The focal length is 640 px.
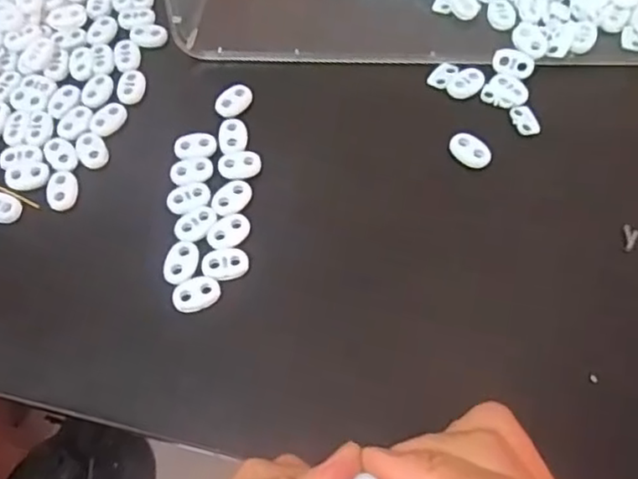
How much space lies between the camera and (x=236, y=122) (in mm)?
346

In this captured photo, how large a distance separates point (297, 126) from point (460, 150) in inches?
3.49

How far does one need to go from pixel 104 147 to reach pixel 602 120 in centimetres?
27.3

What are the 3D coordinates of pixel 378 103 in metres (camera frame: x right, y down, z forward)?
(0.033, -0.076, 0.357)

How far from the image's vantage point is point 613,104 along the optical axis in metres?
0.36

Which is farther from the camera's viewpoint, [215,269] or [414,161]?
[414,161]

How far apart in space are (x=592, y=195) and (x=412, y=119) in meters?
0.10

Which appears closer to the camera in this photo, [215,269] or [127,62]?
[215,269]

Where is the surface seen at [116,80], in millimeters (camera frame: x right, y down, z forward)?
(-117, -92, 359)

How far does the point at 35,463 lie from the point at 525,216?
2.819ft

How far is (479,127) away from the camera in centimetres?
35.0

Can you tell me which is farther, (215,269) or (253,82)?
(253,82)

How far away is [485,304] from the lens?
0.33 metres

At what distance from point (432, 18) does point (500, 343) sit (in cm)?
19.4

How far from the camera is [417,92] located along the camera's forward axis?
14.22 inches

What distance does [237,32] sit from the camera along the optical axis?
1.222 feet

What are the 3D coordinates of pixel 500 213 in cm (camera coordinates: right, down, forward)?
(9.4, -1.4, 33.6)

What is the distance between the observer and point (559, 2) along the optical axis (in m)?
0.38

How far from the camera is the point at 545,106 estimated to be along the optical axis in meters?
0.36

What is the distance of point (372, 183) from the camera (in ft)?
1.12

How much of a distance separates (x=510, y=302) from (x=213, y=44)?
219 millimetres
